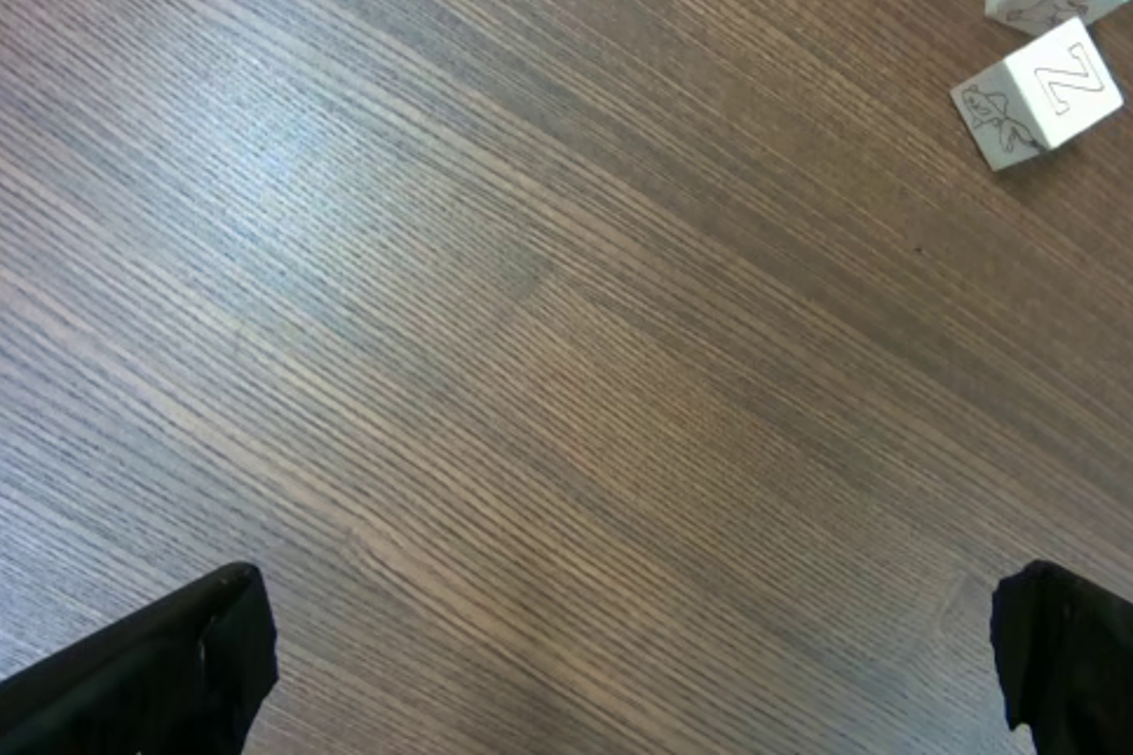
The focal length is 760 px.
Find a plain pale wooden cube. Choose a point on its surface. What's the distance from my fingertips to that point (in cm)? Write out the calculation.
Where the fingertips would meet: at (641, 604), depth ≈ 9.5 cm
Plain pale wooden cube: at (1045, 94), depth ≈ 22.4 cm
Ahead = object depth − fingertip depth = 22.4 − 9.5 = 12.9 cm
Right of the fingertips ≈ 11.8 cm
Down from the fingertips ≈ -10.5 cm
Straight-line distance = √(ahead² + right² + down²) = √(12.9² + 11.8² + (-10.5)²) = 20.4 cm
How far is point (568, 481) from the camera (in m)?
0.224
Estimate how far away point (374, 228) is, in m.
0.218
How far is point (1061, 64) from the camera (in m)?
0.225
